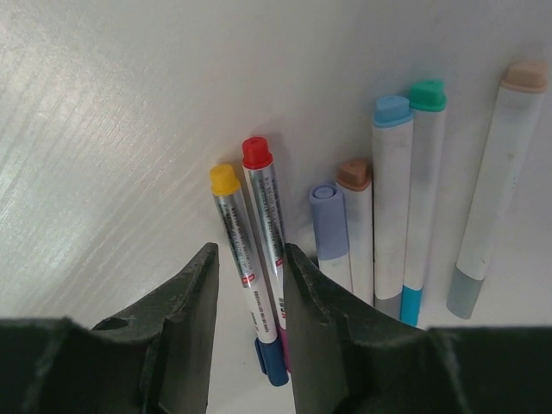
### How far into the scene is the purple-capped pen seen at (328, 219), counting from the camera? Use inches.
5.6 inches.

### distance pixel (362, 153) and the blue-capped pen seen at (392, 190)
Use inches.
0.7 inches.

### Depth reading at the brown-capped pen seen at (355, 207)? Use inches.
5.5 inches.

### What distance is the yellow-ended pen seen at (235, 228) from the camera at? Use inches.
5.5 inches.

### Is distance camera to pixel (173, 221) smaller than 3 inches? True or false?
False.

